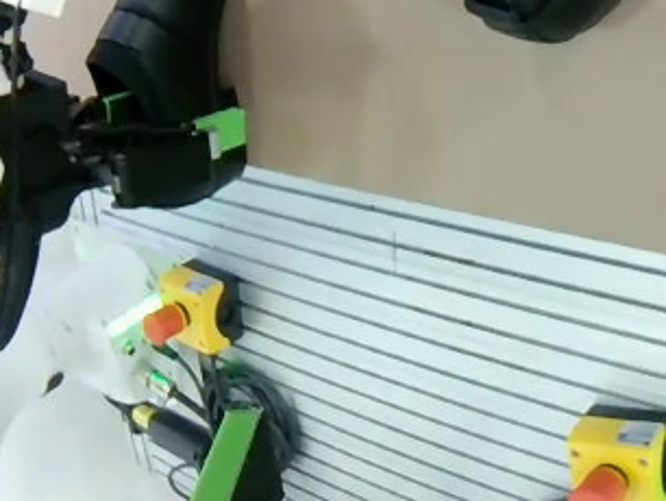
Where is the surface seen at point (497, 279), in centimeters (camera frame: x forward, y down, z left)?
(65.6, 2.5, -13.7)

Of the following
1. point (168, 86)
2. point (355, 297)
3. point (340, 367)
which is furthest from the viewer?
point (340, 367)

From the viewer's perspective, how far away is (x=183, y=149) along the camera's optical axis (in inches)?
17.47

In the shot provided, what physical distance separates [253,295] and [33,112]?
1.647ft

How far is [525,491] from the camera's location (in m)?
0.729

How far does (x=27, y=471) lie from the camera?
1.201m

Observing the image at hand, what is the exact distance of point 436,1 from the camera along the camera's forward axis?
43.9 centimetres

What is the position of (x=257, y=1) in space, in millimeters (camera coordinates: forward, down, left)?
(528, -170, 55)

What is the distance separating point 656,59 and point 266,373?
64.3cm

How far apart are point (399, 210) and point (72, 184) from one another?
342 mm

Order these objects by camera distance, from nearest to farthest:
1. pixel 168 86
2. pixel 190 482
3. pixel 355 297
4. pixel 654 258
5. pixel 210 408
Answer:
pixel 168 86
pixel 654 258
pixel 355 297
pixel 210 408
pixel 190 482

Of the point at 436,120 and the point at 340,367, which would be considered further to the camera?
the point at 340,367

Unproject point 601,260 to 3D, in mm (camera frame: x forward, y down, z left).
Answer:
(584, 9, -205)

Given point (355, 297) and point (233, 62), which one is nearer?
point (233, 62)

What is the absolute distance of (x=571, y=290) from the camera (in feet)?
2.010

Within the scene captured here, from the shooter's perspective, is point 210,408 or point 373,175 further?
point 210,408

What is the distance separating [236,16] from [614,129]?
0.930 ft

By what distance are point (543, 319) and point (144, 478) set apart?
847 millimetres

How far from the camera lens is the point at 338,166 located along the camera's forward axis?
1.753ft

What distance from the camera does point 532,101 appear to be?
42.4cm

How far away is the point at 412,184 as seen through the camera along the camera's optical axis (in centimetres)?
50.1

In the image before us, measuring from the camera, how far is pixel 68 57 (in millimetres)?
702

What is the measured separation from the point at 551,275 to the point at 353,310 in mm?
228
